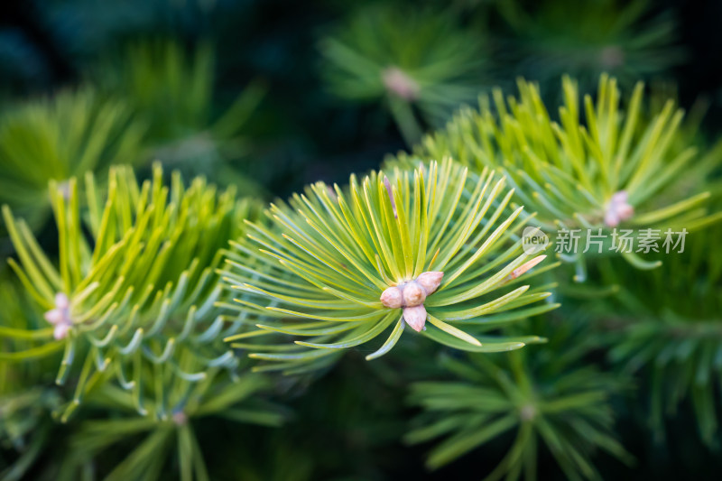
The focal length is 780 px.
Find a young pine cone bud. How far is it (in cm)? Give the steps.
Pixel: (412, 291)
Edge pixels: (382, 303), (443, 276)
Size in the image = sqrt((443 - 382)^2 + (303 - 276)^2) = 67 px
Physical size ≈ 1.1 cm
Depth = focal length * physical size / size in the image = 780 * 1.1 / 67 = 12.8 cm
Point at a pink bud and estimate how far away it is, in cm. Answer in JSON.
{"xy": [60, 316], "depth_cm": 15.2}
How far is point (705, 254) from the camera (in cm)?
18.6
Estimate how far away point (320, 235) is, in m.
0.134
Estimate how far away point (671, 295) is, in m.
0.180
